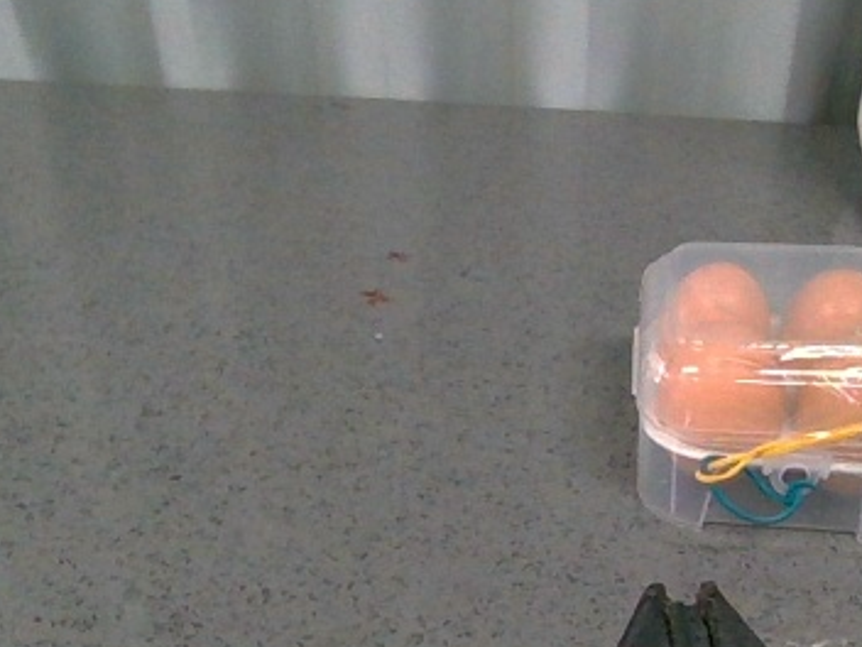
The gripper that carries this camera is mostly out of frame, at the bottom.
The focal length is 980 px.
### How far left or right of the fingertips is the egg at <718, 302>? No need to be exact. Don't use digits.
Right forty millimetres.

### So how far away from us is the box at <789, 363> in this picture? No need to be exact. Don't use digits.
Three hundred two millimetres.

### Compute the lateral displacement of the box from the center of the fingertips. No need to be exact. Don't use digits.
Right fifty-six millimetres.

